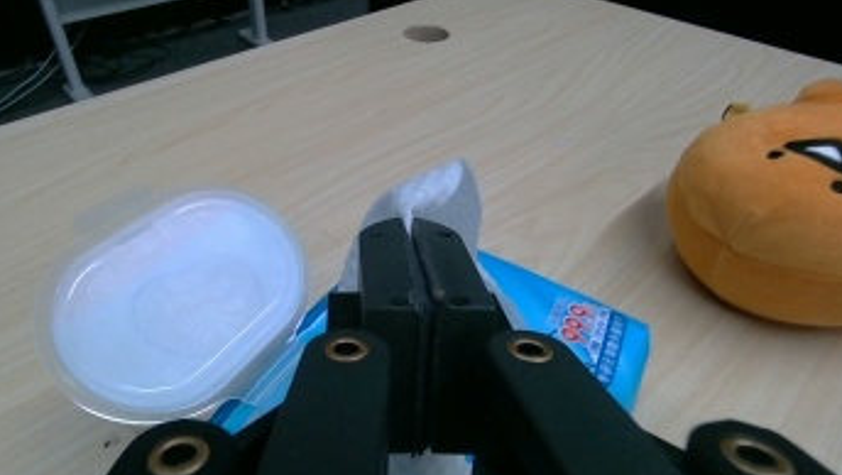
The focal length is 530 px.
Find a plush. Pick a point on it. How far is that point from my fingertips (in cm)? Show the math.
Where the fingertips would meet: pixel (404, 234), depth ≈ 11.2 cm
Plush: pixel (774, 177), depth ≈ 23.2 cm
Forward = object depth - fingertip depth = 23.2 - 11.2 = 12.0 cm
Right of the fingertips ≈ 17.4 cm
Down from the fingertips ≈ -2.3 cm
Straight-line distance = √(forward² + right² + down²) = √(12.0² + 17.4² + (-2.3)²) = 21.3 cm
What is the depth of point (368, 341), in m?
0.07
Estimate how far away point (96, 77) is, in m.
2.01
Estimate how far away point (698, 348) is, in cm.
25.9
